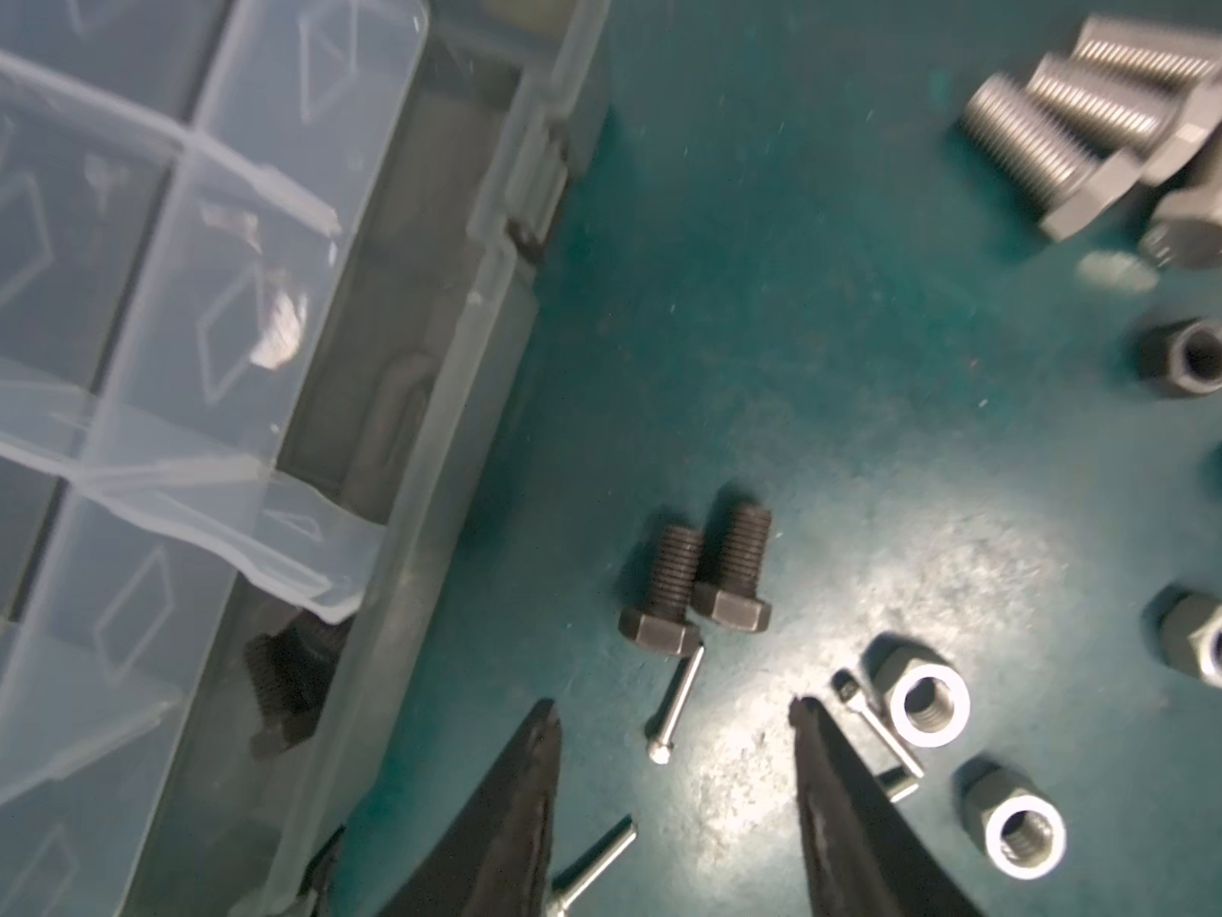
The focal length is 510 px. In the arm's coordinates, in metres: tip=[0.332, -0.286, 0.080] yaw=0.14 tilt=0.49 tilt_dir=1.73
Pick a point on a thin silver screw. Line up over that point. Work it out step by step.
Thin silver screw: at (676, 708)
Going straight down, the gripper lands at: (673, 643)
Error right in the image ≈ 0.002 m
Error up in the image ≈ -0.024 m
Image right, in the arm's axes = (cos(yaw), sin(yaw)) = (cos(0.14), sin(0.14)) = (0.990, 0.140)
Image up, in the arm's axes = (-sin(yaw), cos(yaw)) = (-0.140, 0.990)
Move = error right × image right + error up × image up = 0.002 × (0.990, 0.140) + (-0.024) × (-0.140, 0.990) = (0.005, -0.023) m
Target = tip + move = (0.332, -0.286) + (0.005, -0.023) = (0.337, -0.309) m
Length of the move = √(0.005² + (-0.023)²) = 0.024 m
Already lined up (within 0.02 m)? 0.024 ≥ 0.02, so no
